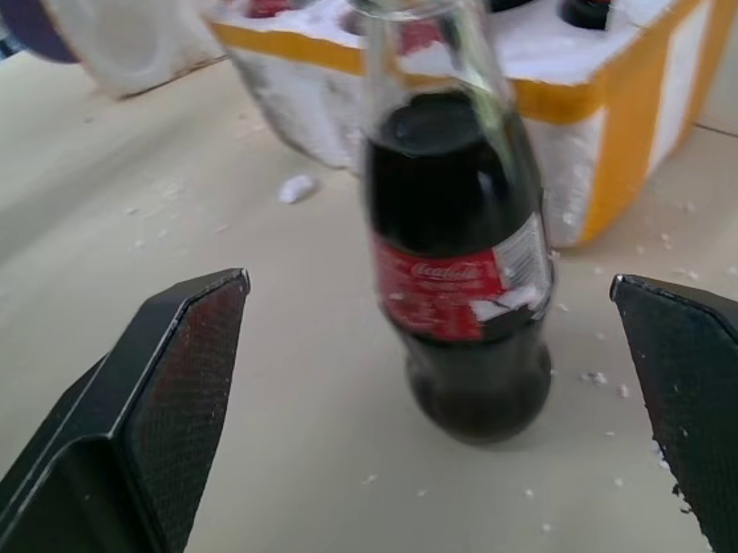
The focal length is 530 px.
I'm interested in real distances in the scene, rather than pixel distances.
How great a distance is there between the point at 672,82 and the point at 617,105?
5.7 centimetres

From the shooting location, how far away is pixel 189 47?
0.499 metres

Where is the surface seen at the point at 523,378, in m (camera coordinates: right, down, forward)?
(0.052, 0.034, 0.179)

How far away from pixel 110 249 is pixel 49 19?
0.285 meters

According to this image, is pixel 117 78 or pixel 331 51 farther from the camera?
pixel 117 78

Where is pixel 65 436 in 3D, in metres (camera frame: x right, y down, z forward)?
(-0.033, 0.017, 0.056)

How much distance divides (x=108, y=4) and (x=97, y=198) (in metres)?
0.192

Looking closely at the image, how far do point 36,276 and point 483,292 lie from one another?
33.5 centimetres

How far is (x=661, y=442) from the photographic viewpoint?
0.287 feet

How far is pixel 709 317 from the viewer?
2.95 inches

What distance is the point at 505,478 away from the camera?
0.653 feet

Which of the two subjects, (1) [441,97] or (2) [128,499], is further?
(1) [441,97]

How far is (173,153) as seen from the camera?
414 millimetres

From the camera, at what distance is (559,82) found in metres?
0.175

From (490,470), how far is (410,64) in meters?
0.153

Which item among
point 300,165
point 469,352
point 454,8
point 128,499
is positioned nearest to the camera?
point 128,499

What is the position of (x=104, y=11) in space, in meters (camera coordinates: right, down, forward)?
(-0.238, -0.239, 0.453)

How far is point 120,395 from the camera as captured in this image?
0.060 m

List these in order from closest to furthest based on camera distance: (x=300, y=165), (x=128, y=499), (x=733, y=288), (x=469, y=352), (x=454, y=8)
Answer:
(x=128, y=499) → (x=454, y=8) → (x=469, y=352) → (x=733, y=288) → (x=300, y=165)

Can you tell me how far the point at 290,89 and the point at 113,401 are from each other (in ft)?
0.900

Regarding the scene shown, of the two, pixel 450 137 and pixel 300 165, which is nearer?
pixel 450 137

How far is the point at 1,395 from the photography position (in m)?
0.290

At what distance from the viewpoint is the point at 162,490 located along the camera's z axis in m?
0.065
